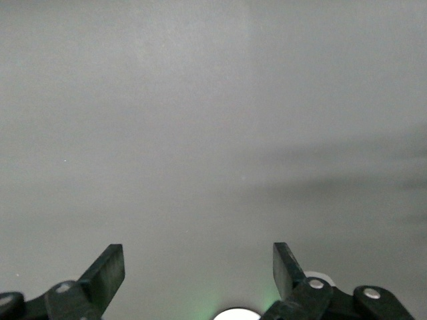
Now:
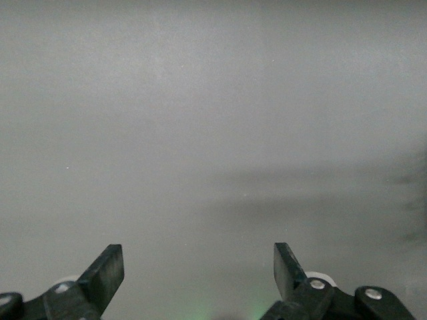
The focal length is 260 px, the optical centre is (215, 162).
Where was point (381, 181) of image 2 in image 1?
[397, 154]
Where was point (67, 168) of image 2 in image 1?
[65, 160]
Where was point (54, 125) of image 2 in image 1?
[47, 119]
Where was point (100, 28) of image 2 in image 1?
[76, 14]
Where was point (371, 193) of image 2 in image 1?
[387, 169]
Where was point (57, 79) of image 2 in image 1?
[43, 72]
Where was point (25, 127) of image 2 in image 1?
[22, 123]
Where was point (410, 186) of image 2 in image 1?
out of view
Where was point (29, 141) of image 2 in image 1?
[27, 136]
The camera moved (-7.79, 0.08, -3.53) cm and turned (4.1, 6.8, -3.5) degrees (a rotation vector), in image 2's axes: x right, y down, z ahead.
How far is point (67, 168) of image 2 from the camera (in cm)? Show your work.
In image 1: (65, 160)
Lens distortion: small
Corrected for the turn = (65, 160) rotated by (-4.1, -6.8, 3.5) degrees = (20, 168)
Parallax in x = 20 − 67 = -47 px
Pixels from centre = 20 − 215 = -195 px
Depth = (focal length × move right − pixels from centre × move ahead) / parallax = (260 × (-7.79) − (-195) × (-3.53)) / (-47) = (-2025.4 − 688.35) / (-47) = -2713.75 / (-47) = 57.7 cm
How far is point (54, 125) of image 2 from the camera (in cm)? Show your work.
In image 1: (47, 119)
Lens distortion: small
Corrected for the turn = (47, 119) rotated by (-4.1, -6.8, 3.5) degrees = (4, 123)
Parallax in x = 4 − 54 = -50 px
Pixels from centre = 4 − 215 = -211 px
Depth = (focal length × move right − pixels from centre × move ahead) / parallax = (260 × (-7.79) − (-211) × (-3.53)) / (-50) = (-2025.4 − 744.83) / (-50) = -2770.23 / (-50) = 55.4 cm
